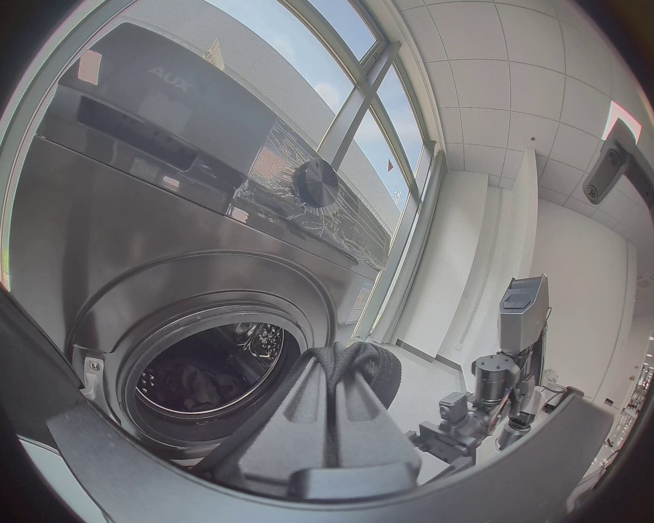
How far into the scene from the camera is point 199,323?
155 mm

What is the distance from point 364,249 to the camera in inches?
12.79

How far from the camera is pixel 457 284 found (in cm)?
195.1

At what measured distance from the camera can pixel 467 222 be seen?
199.5cm

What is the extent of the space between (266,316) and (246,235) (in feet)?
0.369

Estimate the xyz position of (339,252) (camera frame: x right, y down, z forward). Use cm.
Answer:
(1.9, -1.4, 27.5)

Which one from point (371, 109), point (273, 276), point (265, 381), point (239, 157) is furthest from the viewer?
point (371, 109)

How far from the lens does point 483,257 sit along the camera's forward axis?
1.894 metres

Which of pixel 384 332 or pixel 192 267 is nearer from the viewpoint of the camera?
pixel 192 267

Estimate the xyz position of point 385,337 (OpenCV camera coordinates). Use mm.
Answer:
(744, 979, 2080)

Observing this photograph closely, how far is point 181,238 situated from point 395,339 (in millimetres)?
2615

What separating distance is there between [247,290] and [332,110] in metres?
1.250

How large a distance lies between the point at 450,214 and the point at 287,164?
2712 millimetres

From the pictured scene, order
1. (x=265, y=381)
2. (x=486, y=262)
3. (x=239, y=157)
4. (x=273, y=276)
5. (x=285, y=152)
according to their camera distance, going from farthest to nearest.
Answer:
(x=486, y=262), (x=265, y=381), (x=273, y=276), (x=285, y=152), (x=239, y=157)

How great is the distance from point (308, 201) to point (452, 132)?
2.659 m

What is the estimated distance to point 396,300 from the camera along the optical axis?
81.25 inches

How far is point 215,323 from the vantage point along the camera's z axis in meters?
0.169

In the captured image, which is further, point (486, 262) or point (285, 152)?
point (486, 262)

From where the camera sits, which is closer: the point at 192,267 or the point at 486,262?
the point at 192,267

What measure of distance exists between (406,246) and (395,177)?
87.4 cm

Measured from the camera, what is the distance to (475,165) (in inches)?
74.90

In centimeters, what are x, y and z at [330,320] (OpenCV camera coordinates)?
(0.8, 11.7, 33.4)

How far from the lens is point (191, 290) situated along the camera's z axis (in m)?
0.144
